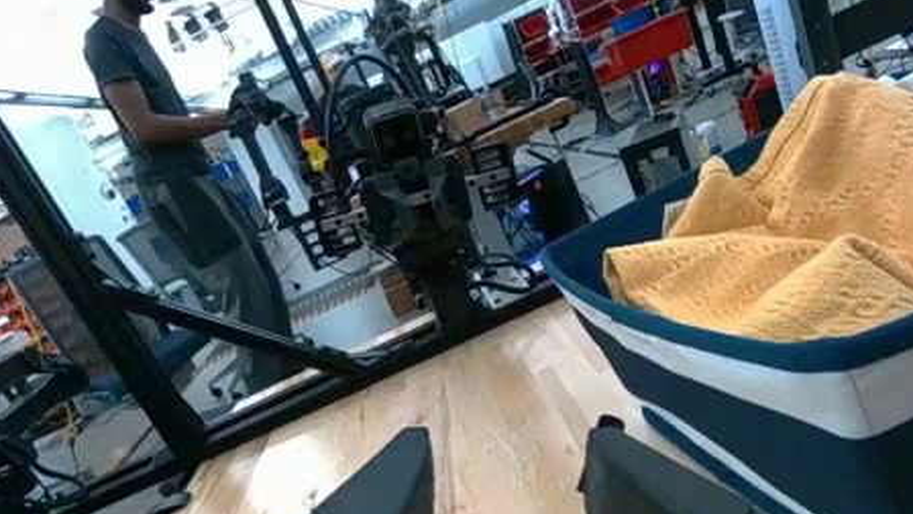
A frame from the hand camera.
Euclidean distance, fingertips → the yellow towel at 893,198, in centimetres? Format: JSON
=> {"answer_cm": 34.8}
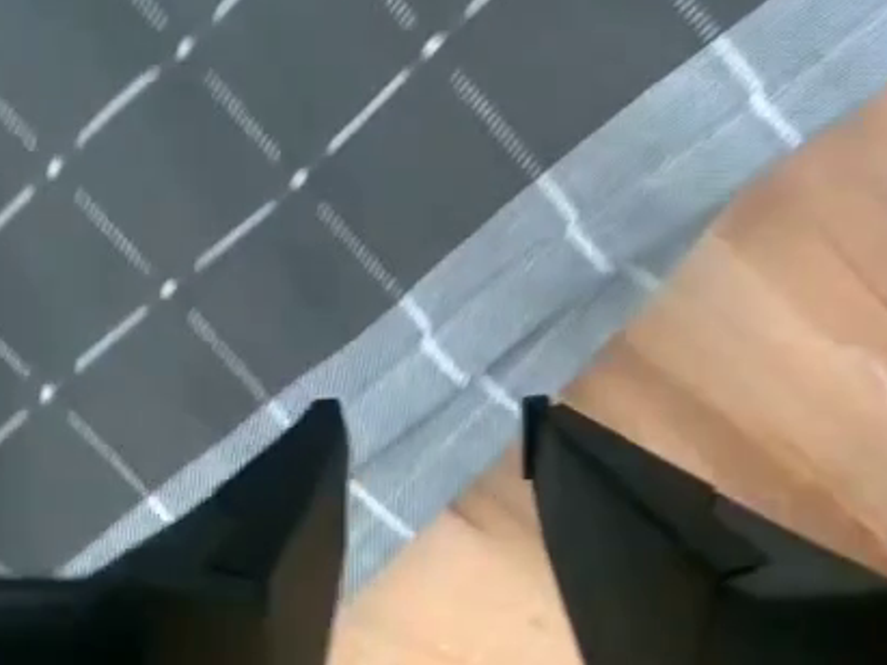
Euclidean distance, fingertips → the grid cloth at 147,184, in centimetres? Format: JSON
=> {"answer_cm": 7.6}
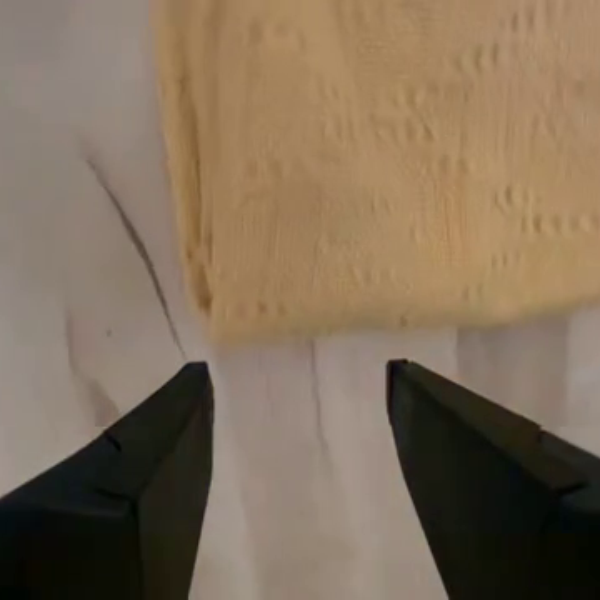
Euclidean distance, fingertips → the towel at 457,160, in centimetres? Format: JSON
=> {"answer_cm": 9.5}
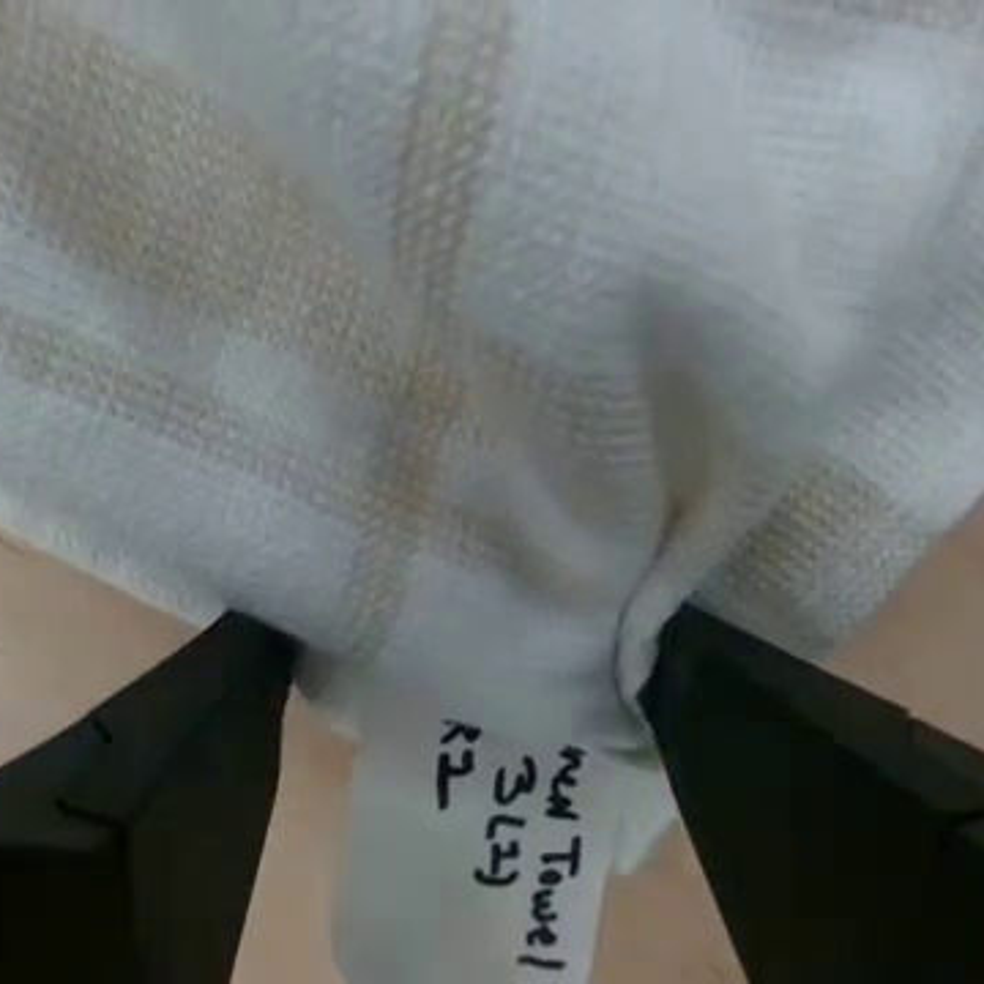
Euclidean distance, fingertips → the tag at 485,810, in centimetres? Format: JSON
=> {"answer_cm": 2.3}
